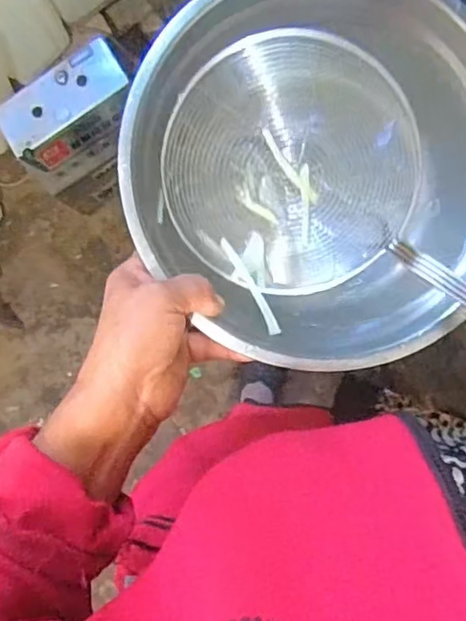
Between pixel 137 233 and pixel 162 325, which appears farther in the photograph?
pixel 137 233

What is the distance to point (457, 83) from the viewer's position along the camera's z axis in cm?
39.8

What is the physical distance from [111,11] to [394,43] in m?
1.125

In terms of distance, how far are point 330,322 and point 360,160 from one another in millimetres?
111

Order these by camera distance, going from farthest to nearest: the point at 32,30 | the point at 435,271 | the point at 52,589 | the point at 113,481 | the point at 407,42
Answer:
the point at 32,30
the point at 407,42
the point at 435,271
the point at 113,481
the point at 52,589

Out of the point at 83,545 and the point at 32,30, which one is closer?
the point at 83,545

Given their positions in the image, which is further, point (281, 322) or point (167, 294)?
point (281, 322)

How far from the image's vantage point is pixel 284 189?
0.417 metres

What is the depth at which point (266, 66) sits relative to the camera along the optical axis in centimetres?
39.0

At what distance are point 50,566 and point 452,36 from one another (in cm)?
39.3

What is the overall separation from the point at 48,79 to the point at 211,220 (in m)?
0.803

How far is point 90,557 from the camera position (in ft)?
0.999

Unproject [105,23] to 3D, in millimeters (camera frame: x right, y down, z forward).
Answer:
(-288, -642, 1339)

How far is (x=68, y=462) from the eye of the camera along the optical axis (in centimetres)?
30.7

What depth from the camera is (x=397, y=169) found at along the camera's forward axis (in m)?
0.408

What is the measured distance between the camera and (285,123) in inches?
15.93

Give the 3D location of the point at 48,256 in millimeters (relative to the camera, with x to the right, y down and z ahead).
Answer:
(-447, -130, 1412)

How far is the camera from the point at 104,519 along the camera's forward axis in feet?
1.028

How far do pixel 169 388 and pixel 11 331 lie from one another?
114.1 cm

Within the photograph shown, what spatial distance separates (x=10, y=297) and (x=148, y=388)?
3.768 feet

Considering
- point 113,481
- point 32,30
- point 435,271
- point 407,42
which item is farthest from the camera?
point 32,30

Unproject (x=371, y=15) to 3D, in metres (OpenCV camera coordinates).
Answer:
(0.089, -0.191, 0.397)

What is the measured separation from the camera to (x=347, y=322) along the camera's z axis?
16.14 inches
